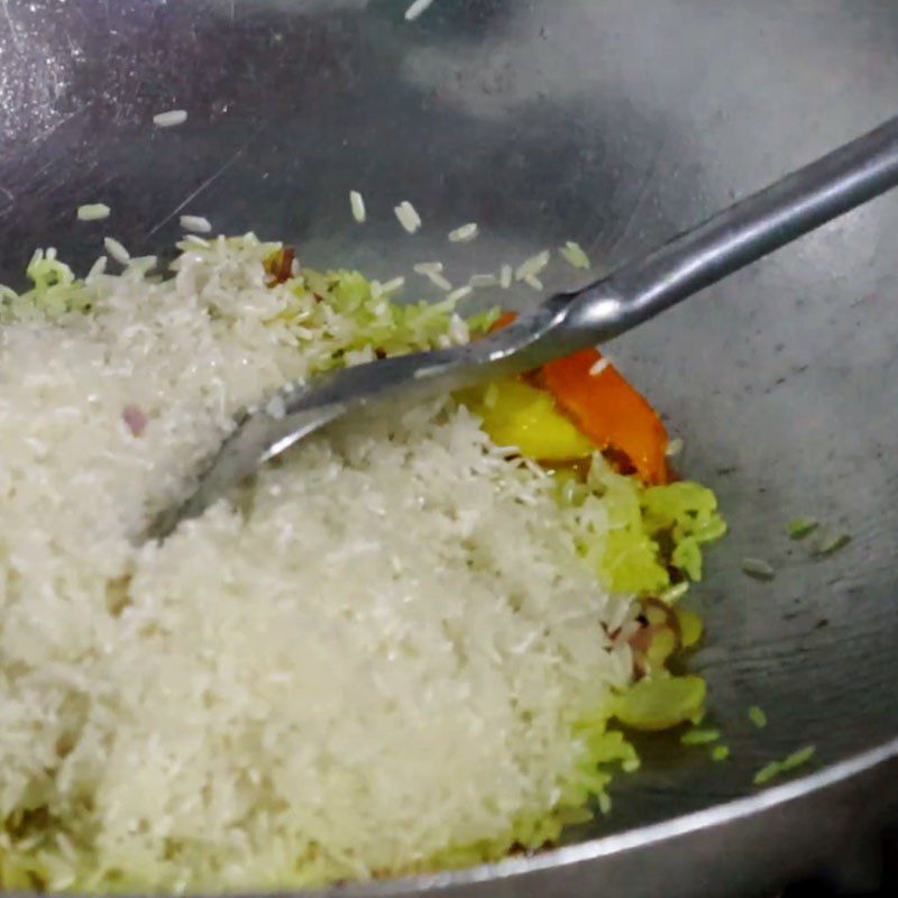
How far are the orange carrot slice seen at (606,411) and the yellow vegetable piece seen at (527,421) from each other in cm?
Answer: about 1.6 cm
What length does the orange carrot slice seen at (606,411) have in cm?
Answer: about 4.6 cm
